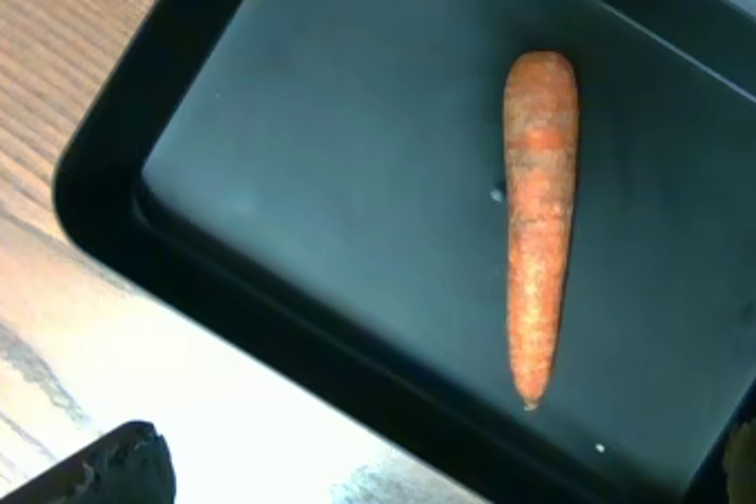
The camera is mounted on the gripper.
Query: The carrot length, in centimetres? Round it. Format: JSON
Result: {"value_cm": 13}
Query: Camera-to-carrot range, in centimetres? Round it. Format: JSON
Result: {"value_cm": 25}
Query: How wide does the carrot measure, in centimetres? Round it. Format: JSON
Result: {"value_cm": 2}
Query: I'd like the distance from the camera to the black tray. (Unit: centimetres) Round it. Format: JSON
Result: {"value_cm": 28}
